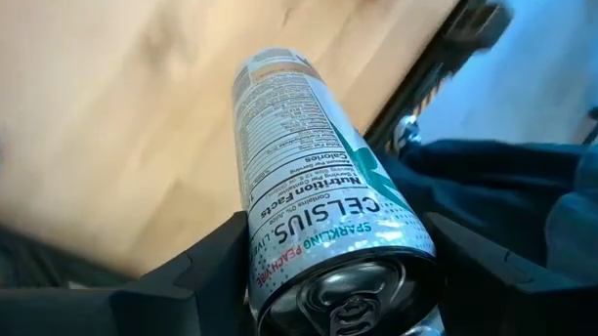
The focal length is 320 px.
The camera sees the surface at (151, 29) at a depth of 27.0 centimetres.
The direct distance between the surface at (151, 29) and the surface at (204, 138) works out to 10.3 centimetres.
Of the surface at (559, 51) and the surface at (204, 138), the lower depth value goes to the surface at (204, 138).
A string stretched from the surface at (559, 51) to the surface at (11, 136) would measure 201.0 centimetres.
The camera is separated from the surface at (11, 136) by 25.6 centimetres.
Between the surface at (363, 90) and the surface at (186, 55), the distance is 18.6 centimetres.
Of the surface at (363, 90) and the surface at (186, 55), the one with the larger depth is the surface at (363, 90).
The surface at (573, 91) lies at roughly 161.7 centimetres from the camera.
